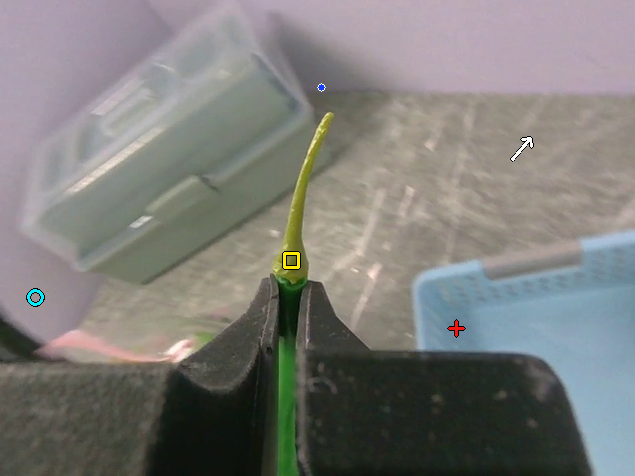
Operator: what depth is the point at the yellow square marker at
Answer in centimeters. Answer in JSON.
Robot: {"answer_cm": 13.3}
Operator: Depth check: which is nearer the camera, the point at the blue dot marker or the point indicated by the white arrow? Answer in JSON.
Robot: {"answer": "point indicated by the white arrow"}
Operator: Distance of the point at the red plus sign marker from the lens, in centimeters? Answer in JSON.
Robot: {"answer_cm": 45.2}
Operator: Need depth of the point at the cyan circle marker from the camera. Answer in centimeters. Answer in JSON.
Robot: {"answer_cm": 72.3}
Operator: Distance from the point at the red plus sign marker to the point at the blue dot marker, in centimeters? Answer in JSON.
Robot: {"answer_cm": 47.8}
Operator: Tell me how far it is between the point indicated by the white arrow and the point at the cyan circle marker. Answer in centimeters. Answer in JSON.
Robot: {"answer_cm": 79.6}
